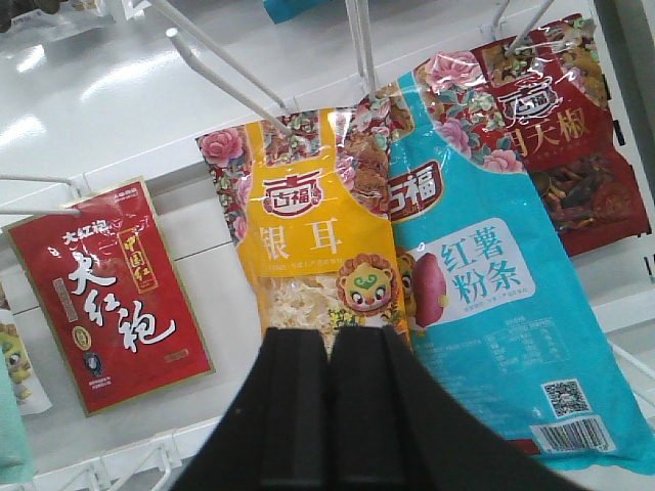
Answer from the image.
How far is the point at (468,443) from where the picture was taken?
7.4 cm

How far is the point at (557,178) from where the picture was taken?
46.9 cm

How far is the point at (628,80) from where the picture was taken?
52.9 cm

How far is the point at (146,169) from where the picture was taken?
53.1 cm

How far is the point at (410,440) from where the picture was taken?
7.7 cm

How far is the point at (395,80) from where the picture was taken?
45.5 cm

